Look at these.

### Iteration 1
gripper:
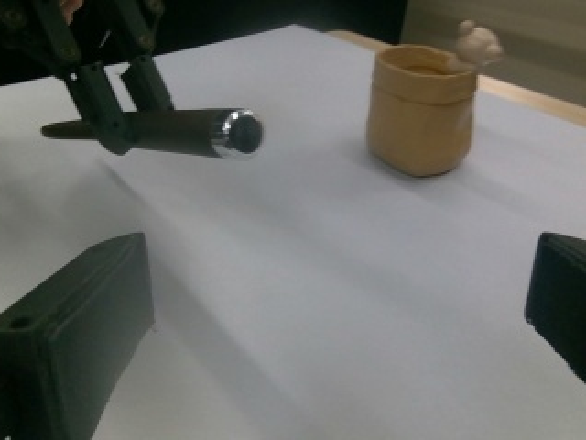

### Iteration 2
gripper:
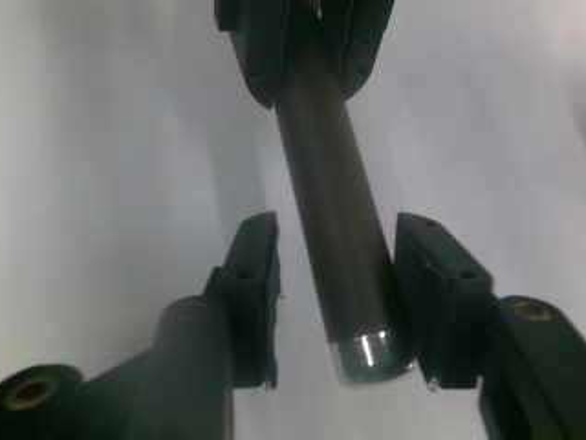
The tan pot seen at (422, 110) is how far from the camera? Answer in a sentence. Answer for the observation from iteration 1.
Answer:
Relative to the camera, the tan pot seen at (422, 110) sits at a depth of 10.9 inches.
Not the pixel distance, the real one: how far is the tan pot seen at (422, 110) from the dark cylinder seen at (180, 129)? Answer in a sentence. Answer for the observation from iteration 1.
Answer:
Going straight from the tan pot seen at (422, 110) to the dark cylinder seen at (180, 129) covers 7.2 inches.
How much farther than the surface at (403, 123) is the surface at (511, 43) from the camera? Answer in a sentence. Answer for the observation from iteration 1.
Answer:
Along the depth axis, the surface at (511, 43) lies beyond the surface at (403, 123) by 41.6 inches.
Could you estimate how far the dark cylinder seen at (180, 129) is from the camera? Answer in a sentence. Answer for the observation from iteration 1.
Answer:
The camera sees the dark cylinder seen at (180, 129) at a depth of 6.3 inches.
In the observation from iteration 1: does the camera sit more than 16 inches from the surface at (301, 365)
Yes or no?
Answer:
No
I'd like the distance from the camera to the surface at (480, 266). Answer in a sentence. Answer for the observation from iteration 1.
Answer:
Along the camera's viewing axis, the surface at (480, 266) is 9.3 inches out.
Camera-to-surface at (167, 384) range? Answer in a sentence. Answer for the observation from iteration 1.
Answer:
The distance from the camera to the surface at (167, 384) is 7.3 inches.
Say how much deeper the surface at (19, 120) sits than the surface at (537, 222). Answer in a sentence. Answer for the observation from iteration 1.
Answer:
From the camera, the surface at (19, 120) is more distant than the surface at (537, 222) by 5.5 inches.
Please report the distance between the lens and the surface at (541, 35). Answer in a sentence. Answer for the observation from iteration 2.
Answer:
Seen from the camera, the surface at (541, 35) lies at a depth of 8.4 inches.
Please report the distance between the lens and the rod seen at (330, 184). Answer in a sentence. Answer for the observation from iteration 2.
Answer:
Measured from the camera, the rod seen at (330, 184) is 3.8 inches away.
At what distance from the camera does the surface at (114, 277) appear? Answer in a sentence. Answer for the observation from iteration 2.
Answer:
The camera is separated from the surface at (114, 277) by 5.9 inches.
